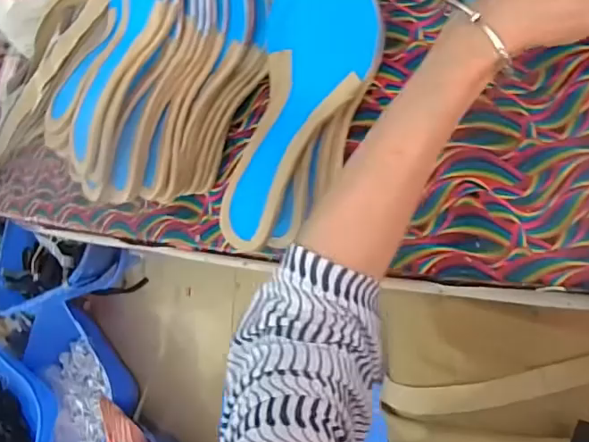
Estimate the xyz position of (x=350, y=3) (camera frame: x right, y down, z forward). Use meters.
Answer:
(0.037, -0.161, 0.384)

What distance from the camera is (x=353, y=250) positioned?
0.313m

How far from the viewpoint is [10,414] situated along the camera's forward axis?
1572 millimetres

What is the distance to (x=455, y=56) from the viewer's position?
0.924 ft

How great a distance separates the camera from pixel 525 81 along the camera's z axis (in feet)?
1.227

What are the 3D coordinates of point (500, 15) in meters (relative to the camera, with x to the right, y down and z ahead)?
(0.107, -0.112, 0.266)

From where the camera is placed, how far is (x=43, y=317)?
165.1cm

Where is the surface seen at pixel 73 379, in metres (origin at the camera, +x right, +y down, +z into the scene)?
(-0.723, 0.492, 1.602)

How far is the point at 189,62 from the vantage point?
449 mm

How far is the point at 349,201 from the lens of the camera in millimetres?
309

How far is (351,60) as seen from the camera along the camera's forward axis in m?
0.400

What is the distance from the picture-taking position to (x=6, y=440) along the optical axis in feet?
5.038
